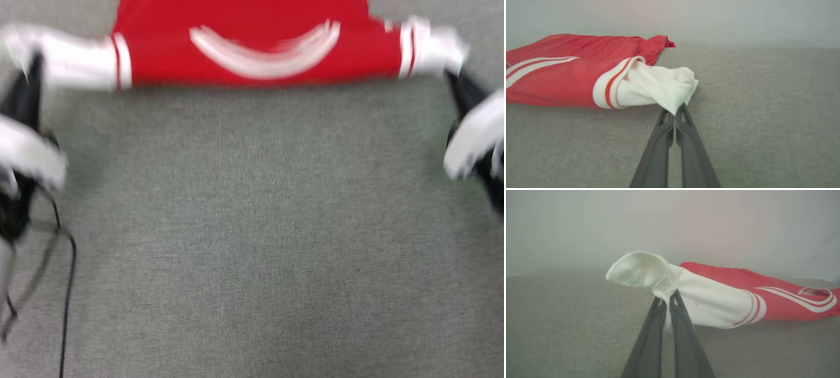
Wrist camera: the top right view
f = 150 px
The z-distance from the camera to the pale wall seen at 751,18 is 33.8 centimeters.
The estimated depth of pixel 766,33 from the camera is 36.3 centimeters.
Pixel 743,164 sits 12.7 centimeters from the camera.
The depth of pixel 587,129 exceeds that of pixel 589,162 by 2.2 centimeters.
